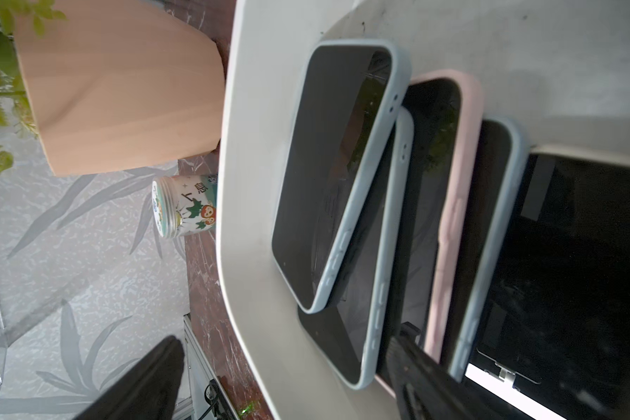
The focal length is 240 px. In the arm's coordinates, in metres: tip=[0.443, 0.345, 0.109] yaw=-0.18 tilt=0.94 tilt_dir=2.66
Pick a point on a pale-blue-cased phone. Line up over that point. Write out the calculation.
Pale-blue-cased phone: pixel (375, 289)
Spot straight below the gripper: (367, 297)
Offset right in the picture ~ 0.005 m
Offset up in the picture ~ 0.007 m
Picture right, in the arm's axes = (cos(yaw), sin(yaw)) = (cos(-0.18), sin(-0.18)) = (0.984, -0.179)
Picture up, in the arm's axes = (-sin(yaw), cos(yaw)) = (0.179, 0.984)
Move = offset right * picture right + offset up * picture up = 0.005 * (0.984, -0.179) + 0.007 * (0.179, 0.984) = (0.006, 0.006) m
Target = tip + move = (0.443, 0.345) + (0.006, 0.006) = (0.449, 0.351) m
Length of the move = sqrt(0.006**2 + 0.006**2) = 0.008 m
Lined up before the move (within 0.02 m)? 0.008 < 0.02, so yes
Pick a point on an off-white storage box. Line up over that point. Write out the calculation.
Off-white storage box: pixel (258, 179)
Spot straight below the gripper: (367, 297)
Offset right in the picture ~ -0.089 m
Offset up in the picture ~ 0.052 m
Picture right, in the arm's axes = (cos(yaw), sin(yaw)) = (cos(-0.18), sin(-0.18)) = (0.984, -0.179)
Picture up, in the arm's axes = (-sin(yaw), cos(yaw)) = (0.179, 0.984)
Move = offset right * picture right + offset up * picture up = -0.089 * (0.984, -0.179) + 0.052 * (0.179, 0.984) = (-0.078, 0.067) m
Target = tip + move = (0.443, 0.345) + (-0.078, 0.067) = (0.365, 0.412) m
Length of the move = sqrt((-0.078)**2 + 0.067**2) = 0.103 m
Lined up before the move (within 0.02 m)? 0.103 >= 0.02, so no
